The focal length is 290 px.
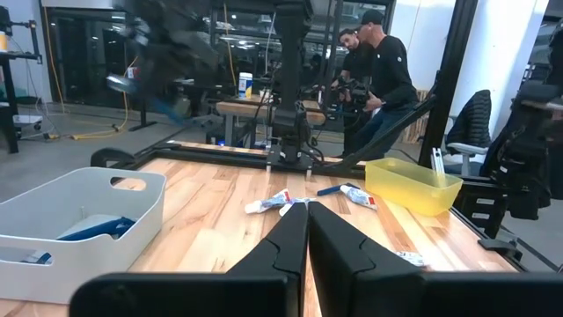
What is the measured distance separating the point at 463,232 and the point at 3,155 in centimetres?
358.9

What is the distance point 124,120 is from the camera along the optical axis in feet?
13.369

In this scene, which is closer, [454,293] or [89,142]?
[454,293]

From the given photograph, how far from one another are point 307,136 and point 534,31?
3672 millimetres

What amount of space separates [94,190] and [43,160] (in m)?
2.864

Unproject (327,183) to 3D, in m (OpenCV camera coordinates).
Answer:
(0.113, 0.058, 0.737)

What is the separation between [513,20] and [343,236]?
13.621ft

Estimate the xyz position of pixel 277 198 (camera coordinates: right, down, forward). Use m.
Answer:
(-0.012, 0.073, 0.561)

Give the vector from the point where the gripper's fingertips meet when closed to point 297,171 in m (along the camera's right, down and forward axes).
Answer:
(0.027, 0.008, 0.656)

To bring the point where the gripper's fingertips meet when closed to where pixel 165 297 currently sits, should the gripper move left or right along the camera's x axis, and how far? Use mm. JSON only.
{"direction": "left", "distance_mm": 25}

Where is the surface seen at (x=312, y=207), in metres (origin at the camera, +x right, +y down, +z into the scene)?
(0.010, 0.016, 0.102)

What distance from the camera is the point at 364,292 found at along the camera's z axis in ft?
0.175

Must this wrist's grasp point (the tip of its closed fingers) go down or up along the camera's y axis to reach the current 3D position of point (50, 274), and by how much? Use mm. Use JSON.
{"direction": "down", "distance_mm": 91}

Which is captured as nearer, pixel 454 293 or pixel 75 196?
pixel 454 293

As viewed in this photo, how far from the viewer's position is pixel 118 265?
0.321 m

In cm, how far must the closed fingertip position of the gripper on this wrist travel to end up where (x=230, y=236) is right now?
36.9

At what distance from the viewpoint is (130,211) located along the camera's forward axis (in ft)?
1.491

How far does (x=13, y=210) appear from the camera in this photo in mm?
331

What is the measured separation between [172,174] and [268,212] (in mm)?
268

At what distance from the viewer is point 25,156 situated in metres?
2.616

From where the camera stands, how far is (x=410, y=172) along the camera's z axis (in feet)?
2.325

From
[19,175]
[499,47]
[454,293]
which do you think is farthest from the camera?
[499,47]

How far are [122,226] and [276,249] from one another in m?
0.422

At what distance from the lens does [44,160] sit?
2.583m

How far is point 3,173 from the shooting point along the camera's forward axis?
2.265 meters

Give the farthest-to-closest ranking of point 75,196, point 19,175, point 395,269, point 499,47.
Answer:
point 499,47 > point 19,175 > point 75,196 > point 395,269

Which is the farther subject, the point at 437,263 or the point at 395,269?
the point at 437,263
